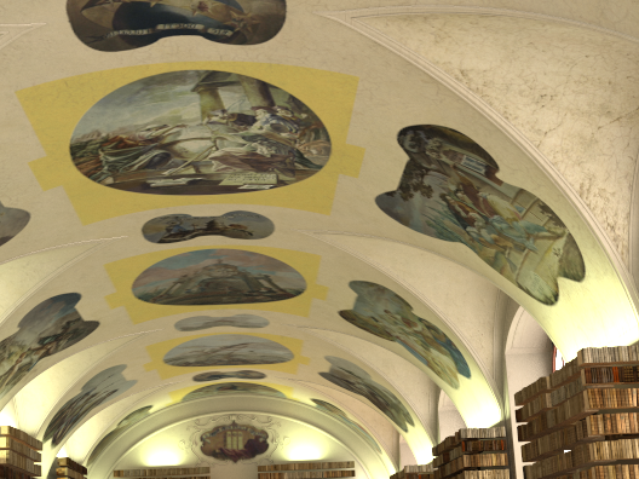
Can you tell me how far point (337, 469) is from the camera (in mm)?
37805

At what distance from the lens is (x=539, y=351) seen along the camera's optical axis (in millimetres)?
21167

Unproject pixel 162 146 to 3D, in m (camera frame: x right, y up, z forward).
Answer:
(-2.31, 1.36, 15.84)

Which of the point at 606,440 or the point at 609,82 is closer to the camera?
the point at 609,82

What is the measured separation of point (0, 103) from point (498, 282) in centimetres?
835

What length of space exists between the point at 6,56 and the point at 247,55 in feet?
9.39

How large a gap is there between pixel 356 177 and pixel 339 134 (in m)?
1.47

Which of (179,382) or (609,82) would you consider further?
(179,382)

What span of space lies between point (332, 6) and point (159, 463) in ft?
92.6

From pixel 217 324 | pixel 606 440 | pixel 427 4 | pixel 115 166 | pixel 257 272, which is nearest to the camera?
pixel 427 4

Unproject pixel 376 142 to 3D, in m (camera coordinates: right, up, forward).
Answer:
(0.78, 1.33, 15.09)

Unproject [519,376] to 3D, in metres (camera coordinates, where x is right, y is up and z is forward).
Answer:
(3.87, -2.68, 21.01)

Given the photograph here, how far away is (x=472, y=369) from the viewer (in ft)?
71.4

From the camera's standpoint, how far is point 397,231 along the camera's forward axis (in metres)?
18.1

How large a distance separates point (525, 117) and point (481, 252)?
164 inches

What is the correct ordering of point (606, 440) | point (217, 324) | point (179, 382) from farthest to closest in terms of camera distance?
point (179, 382) → point (217, 324) → point (606, 440)

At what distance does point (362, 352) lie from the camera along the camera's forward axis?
91.6 feet

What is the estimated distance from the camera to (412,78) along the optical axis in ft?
42.8

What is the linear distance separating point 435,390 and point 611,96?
55.0 feet

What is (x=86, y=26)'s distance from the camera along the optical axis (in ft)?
39.9

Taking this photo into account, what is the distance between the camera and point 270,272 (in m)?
22.6

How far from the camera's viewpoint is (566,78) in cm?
1267

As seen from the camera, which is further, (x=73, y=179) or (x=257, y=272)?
(x=257, y=272)
